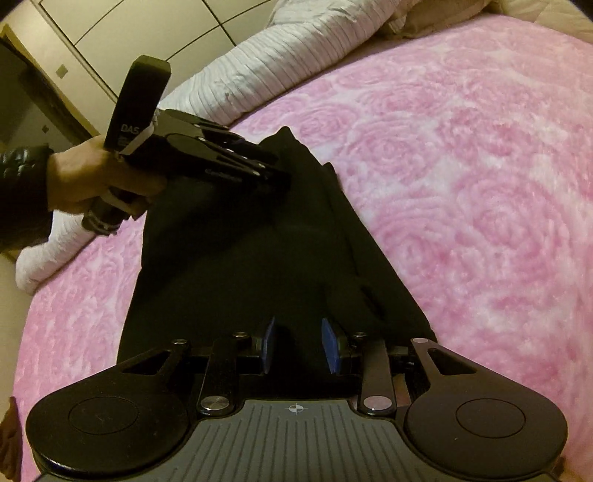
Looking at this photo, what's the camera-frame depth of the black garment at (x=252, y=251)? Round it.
0.21 meters
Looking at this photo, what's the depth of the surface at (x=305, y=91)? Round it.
0.44 meters
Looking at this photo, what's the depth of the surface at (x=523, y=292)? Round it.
0.13 meters
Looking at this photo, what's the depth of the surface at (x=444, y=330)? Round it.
0.15 meters
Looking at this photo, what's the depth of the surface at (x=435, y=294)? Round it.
0.16 meters
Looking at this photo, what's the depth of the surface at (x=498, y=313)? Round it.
0.13 meters
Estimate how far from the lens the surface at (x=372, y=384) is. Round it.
0.06 meters
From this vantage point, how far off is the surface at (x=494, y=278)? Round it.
0.15 meters
